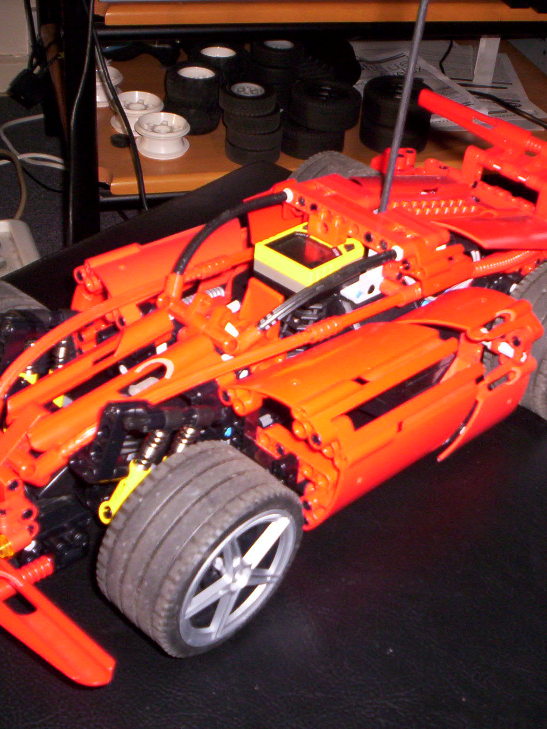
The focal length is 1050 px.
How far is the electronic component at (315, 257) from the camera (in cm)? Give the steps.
Edge pixels: (264, 277), (353, 239)
True size ≈ 4.2 cm
Apparent size = √((353 - 264)² + (277 - 239)²) = 97 px
Distance from the camera = focal length × true size / apparent size = 1050 × 4.2 / 97 = 45.5 cm
